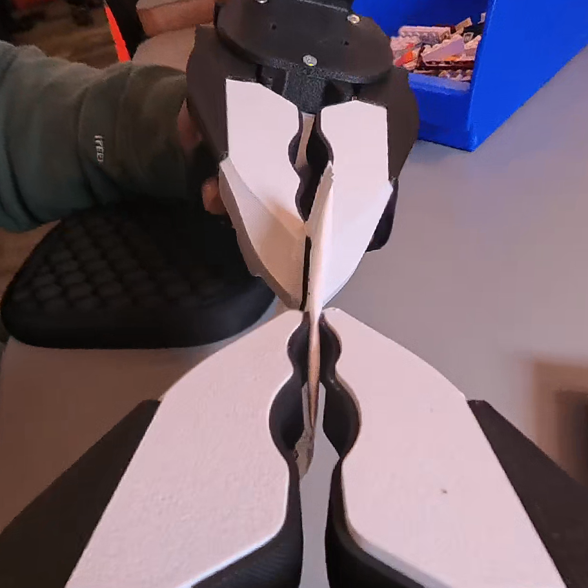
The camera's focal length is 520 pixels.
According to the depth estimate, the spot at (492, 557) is 6 centimetres from the camera.
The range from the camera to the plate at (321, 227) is 14 centimetres.
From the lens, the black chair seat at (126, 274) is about 33 centimetres away.
